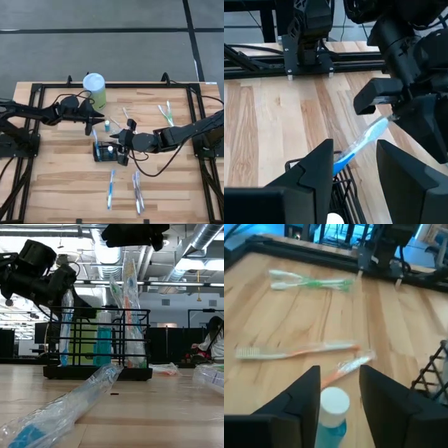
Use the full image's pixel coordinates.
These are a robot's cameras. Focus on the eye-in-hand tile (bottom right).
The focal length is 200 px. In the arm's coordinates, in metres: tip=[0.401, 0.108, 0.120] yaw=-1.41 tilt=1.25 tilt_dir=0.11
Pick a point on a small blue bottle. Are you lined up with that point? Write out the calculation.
Small blue bottle: pixel (333, 410)
Spot straight below the gripper: (329, 417)
Offset right in the image ≈ 0.003 m
Offset up in the image ≈ 0.005 m
Image right, in the arm's axes = (cos(yaw), sin(yaw)) = (cos(-1.41), sin(-1.41)) = (0.160, -0.987)
Image up, in the arm's axes = (-sin(yaw), cos(yaw)) = (0.987, 0.160)
Move = offset right × image right + offset up × image up = 0.003 × (0.160, -0.987) + 0.005 × (0.987, 0.160) = (0.005, -0.002) m
Goal = tip + move = (0.401, 0.108) + (0.005, -0.002) = (0.406, 0.106) m
Length of the move = √(0.005² + (-0.002)²) = 0.005 m
Lined up (within 0.02 m)? 0.005 < 0.02, so yes
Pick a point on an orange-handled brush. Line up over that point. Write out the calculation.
Orange-handled brush: pixel (294, 351)
Spot straight below the gripper: (329, 417)
Offset right in the image ≈ -0.036 m
Offset up in the image ≈ 0.145 m
Image right, in the arm's axes = (cos(yaw), sin(yaw)) = (cos(-1.41), sin(-1.41)) = (0.160, -0.987)
Image up, in the arm's axes = (-sin(yaw), cos(yaw)) = (0.987, 0.160)
Move = offset right × image right + offset up × image up = -0.036 × (0.160, -0.987) + 0.145 × (0.987, 0.160) = (0.137, 0.059) m
Goal = tip + move = (0.401, 0.108) + (0.137, 0.059) = (0.538, 0.167) m
Length of the move = √(0.137² + 0.059²) = 0.149 m
Lined up to begin with (within 0.02 m)? 0.149 ≥ 0.02, so no
